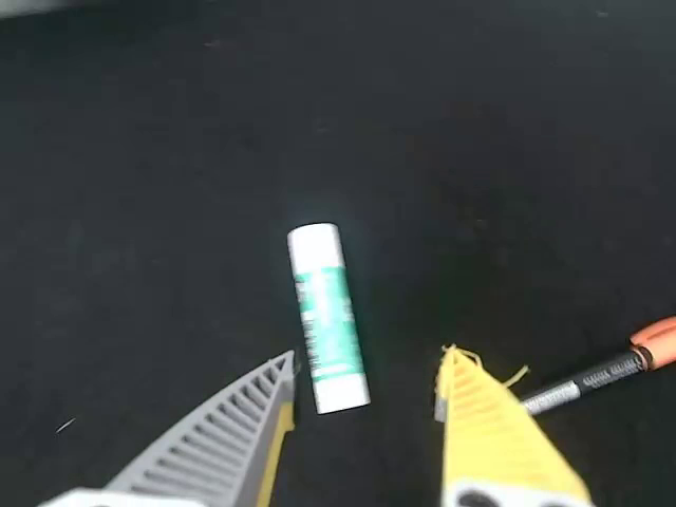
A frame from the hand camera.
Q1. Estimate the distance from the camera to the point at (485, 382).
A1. By my estimate, the point at (485, 382) is 108 millimetres from the camera.

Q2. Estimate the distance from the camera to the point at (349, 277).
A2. By my estimate, the point at (349, 277) is 223 millimetres from the camera.

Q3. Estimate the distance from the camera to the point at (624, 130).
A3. By my estimate, the point at (624, 130) is 251 millimetres from the camera.

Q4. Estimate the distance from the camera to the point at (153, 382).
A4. By my estimate, the point at (153, 382) is 204 millimetres from the camera.

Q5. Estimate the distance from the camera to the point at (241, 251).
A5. By my estimate, the point at (241, 251) is 223 millimetres from the camera.

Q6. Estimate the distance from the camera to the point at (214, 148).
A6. By my estimate, the point at (214, 148) is 236 millimetres from the camera.

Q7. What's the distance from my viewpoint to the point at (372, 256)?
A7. Relative to the camera, the point at (372, 256) sits at a depth of 228 millimetres.

